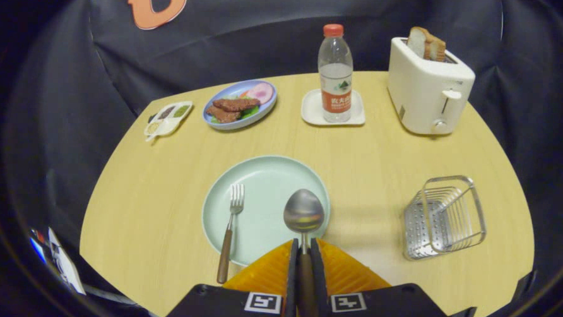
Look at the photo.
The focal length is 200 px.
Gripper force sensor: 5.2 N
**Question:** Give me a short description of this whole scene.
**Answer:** A light wooden table is set against a dark fabric backdrop, with a pale green plate, a fork, a plate of food, a bottle, a toaster and a wire basket on it. A gripper with orange fingers reaches in from the bottom, holding a spoon over the plate.

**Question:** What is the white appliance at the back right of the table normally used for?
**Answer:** Toasting bread

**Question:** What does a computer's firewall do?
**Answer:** It monitors network traffic and blocks connections that aren't allowed.

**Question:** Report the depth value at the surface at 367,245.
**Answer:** 24.0 cm

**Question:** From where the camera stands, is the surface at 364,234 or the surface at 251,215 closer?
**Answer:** The surface at 364,234

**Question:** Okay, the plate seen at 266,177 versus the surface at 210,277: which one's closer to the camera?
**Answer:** The surface at 210,277

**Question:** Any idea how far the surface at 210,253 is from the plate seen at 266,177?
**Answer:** 18.1 cm

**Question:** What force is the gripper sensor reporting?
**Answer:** The gripper force sensor reads 5.2 N.

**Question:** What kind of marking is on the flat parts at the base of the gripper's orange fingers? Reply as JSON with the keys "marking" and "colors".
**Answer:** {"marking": "square printed tag pattern", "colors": ["black", "white"]}

